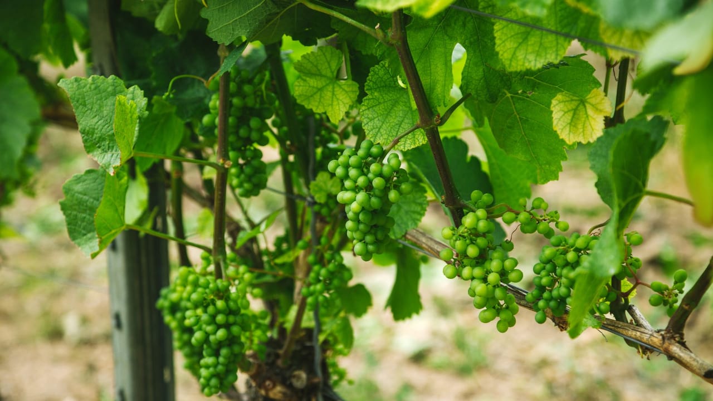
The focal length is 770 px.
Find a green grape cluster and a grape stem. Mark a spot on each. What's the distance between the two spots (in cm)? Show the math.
Green grape cluster: pixel (483, 263), depth: about 69.5 cm
Grape stem: pixel (425, 116), depth: about 68.4 cm
Gap in the image plane: about 14.2 cm
Depth gap = 69.5 - 68.4 = 1.1 cm
Distance = sqrt(gap in the image plane^2 + depth gap^2) = sqrt(14.2^2 + 1.1^2) = 14.2 cm
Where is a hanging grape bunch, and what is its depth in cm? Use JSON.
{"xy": [244, 128], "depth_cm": 85.7}
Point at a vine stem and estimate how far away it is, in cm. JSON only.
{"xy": [221, 172], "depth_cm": 84.1}
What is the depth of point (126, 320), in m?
1.192
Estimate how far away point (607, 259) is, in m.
0.568
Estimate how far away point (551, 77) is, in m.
0.733
